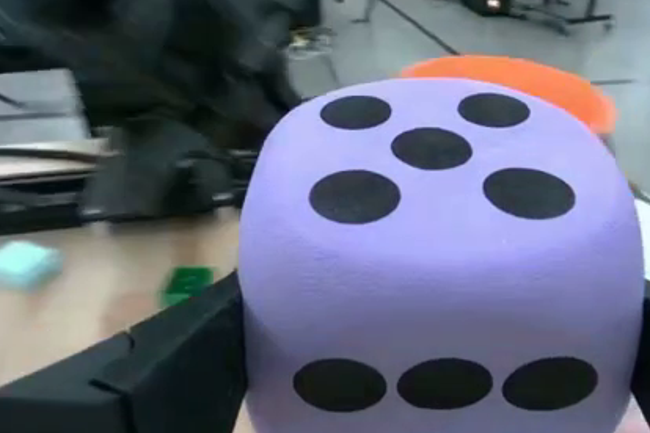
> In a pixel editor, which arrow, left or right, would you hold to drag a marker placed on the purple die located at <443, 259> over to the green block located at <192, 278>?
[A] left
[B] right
[A]
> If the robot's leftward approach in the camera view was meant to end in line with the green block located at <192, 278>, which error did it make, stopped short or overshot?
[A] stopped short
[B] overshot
[A]
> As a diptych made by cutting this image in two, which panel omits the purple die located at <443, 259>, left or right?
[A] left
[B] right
[A]
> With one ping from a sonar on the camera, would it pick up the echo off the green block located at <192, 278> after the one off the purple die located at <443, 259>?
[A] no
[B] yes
[B]
